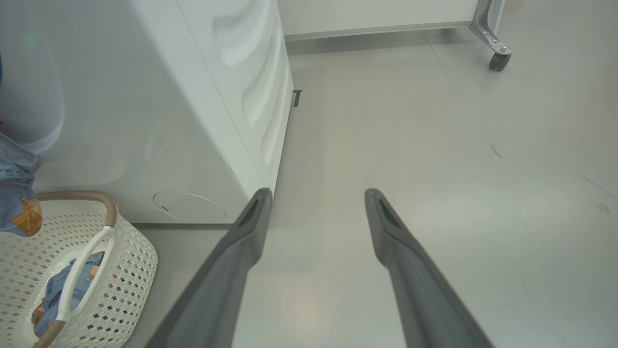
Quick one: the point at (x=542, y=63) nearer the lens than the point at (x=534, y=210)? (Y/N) N
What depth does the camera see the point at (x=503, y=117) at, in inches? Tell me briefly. Maybe 23 inches.
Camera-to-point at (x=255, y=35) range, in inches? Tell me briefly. Approximately 16 inches.
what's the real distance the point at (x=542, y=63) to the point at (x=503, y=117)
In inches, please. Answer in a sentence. It comes to 14 inches.
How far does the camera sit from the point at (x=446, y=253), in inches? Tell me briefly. Looks like 15 inches.
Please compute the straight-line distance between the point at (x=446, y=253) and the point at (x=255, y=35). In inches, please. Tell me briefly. Estimated: 19 inches.
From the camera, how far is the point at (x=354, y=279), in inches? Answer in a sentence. Its depth is about 15 inches.
